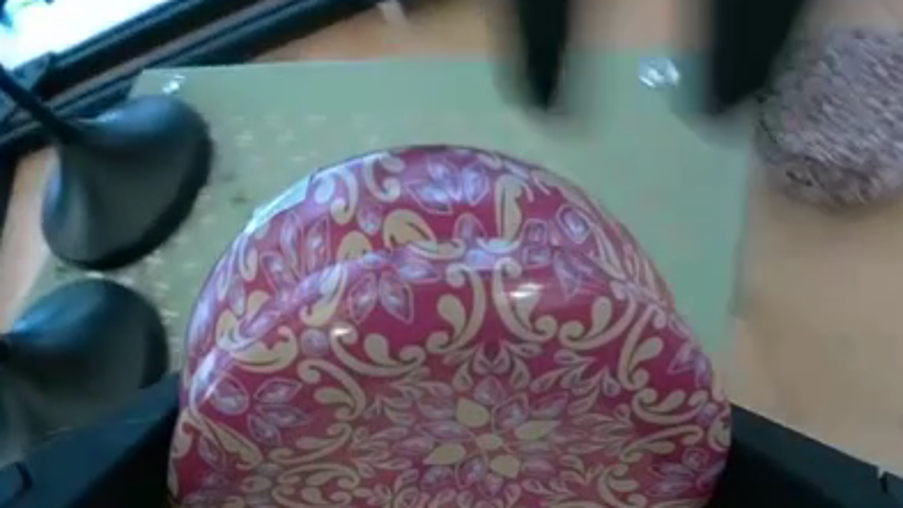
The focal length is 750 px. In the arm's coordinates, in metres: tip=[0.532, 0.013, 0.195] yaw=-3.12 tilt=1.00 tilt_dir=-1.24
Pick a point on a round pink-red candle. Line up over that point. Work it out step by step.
Round pink-red candle: at (453, 366)
Going straight down, the gripper lands at: (420, 405)
Gap right in the image ≈ 0.015 m
Gap up in the image ≈ -0.011 m (measured parallel to the ground, though from here the point appears above the landing spot)
Image right, in the arm's axes = (cos(yaw), sin(yaw)) = (cos(-3.12), sin(-3.12)) = (-1.000, -0.022)
Image up, in the arm's axes = (-sin(yaw), cos(yaw)) = (0.022, -1.000)
Move = gap right * image right + gap up * image up = 0.015 * (-1.000, -0.022) + (-0.011) * (0.022, -1.000) = (-0.015, 0.011) m
Goal = tip + move = (0.532, 0.013) + (-0.015, 0.011) = (0.517, 0.024) m
Length of the move = sqrt((-0.015)^2 + 0.011^2) = 0.019 m
Lined up before the move (within 0.02 m)? 0.019 < 0.02, so yes
